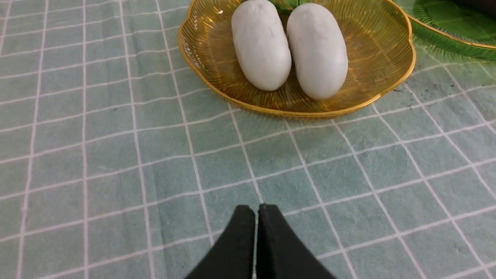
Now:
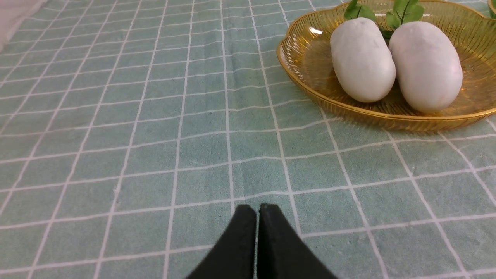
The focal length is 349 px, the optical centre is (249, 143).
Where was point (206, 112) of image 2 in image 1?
[110, 108]
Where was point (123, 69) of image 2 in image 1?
[10, 56]
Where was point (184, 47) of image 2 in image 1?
[78, 25]
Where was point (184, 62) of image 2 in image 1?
[80, 44]
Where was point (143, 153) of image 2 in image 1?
[47, 162]
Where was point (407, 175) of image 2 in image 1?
[300, 163]
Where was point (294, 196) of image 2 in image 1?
[204, 194]
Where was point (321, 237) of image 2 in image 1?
hidden
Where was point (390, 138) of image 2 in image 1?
[287, 127]
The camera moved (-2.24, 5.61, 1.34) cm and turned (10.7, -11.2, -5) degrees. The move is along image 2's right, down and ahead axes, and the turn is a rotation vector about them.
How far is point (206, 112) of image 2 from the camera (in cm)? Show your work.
Match in image 1: (110, 108)
Lens distortion: small
Corrected for the turn = (110, 108) rotated by (-10.7, 11.2, 5) degrees = (185, 165)
Disparity in y = 165 − 112 = 53 px
Pixels from centre = 165 − 143 = 22 px
Depth = (focal length × move down − pixels from centre × move ahead) ÷ disparity = (349 × 5.61 − 22 × 1.34) ÷ 53 = (1957.89 − 29.48) ÷ 53 = 1928.41 ÷ 53 = 36.4 cm
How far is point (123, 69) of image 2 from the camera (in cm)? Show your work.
Match in image 1: (10, 56)
Lens distortion: small
Corrected for the turn = (10, 56) rotated by (-10.7, 11.2, 5) degrees = (109, 113)
Disparity in y = 113 − 69 = 44 px
Pixels from centre = 113 − 143 = -30 px
Depth = (focal length × move down − pixels from centre × move ahead) ÷ disparity = (349 × 5.61 − (-30) × 1.34) ÷ 44 = (1957.89 − (-40.2)) ÷ 44 = 1998.09 ÷ 44 = 45.4 cm
